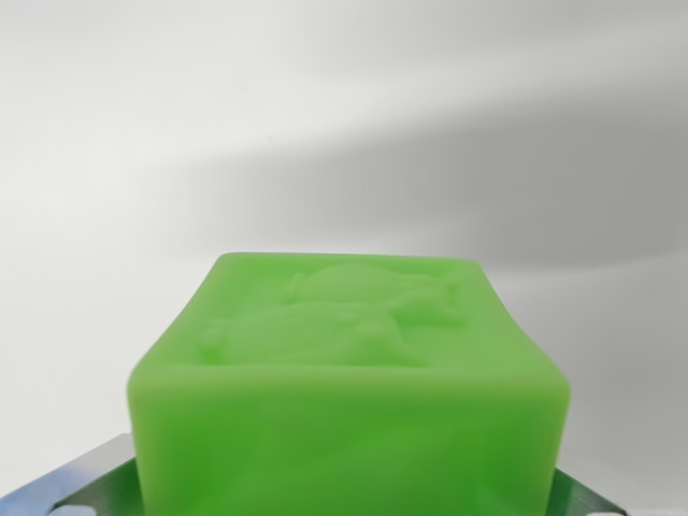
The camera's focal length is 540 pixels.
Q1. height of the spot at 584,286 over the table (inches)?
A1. 0.0 in

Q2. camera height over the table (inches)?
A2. 8.6 in

